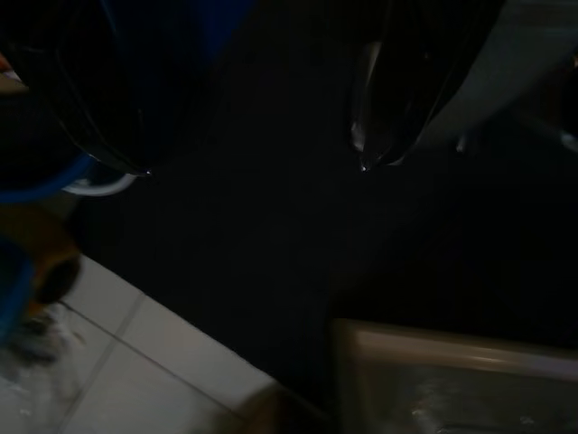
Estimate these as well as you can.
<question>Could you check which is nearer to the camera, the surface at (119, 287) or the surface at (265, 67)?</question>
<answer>the surface at (265, 67)</answer>
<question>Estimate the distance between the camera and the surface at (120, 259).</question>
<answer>~69.3 cm</answer>
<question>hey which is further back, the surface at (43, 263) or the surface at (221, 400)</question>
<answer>the surface at (221, 400)</answer>
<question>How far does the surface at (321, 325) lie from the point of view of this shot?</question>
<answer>~66.5 cm</answer>
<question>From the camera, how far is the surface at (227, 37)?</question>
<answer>~60.7 cm</answer>
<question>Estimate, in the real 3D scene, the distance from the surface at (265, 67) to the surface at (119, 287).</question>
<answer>~49.4 cm</answer>
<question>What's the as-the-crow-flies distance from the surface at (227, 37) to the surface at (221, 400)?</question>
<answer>~68.0 cm</answer>
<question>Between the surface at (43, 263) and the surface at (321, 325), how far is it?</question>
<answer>~48.2 cm</answer>
